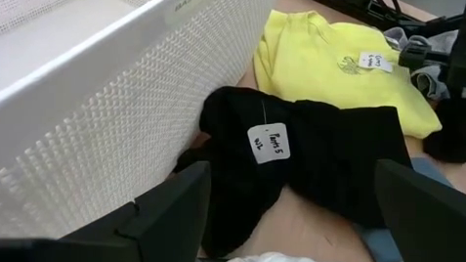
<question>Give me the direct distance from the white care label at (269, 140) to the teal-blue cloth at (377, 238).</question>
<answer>148 millimetres</answer>
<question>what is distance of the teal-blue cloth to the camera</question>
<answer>317 millimetres</answer>
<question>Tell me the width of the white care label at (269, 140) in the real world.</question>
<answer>35 millimetres</answer>
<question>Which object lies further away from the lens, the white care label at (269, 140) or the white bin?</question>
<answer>the white care label</answer>
